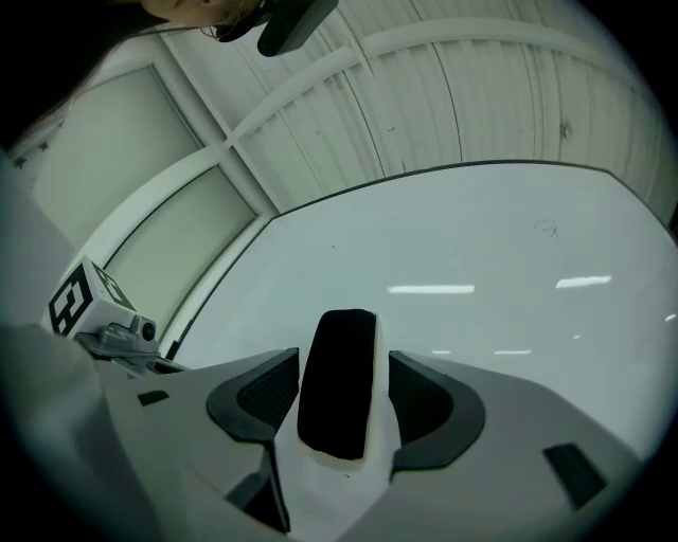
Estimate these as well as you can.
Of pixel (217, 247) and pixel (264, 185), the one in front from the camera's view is pixel (217, 247).
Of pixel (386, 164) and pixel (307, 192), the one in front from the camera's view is pixel (386, 164).
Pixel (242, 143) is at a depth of 1.4 metres.
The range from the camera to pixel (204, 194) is 1.3 metres.
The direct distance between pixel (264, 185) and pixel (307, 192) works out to 0.6 metres.
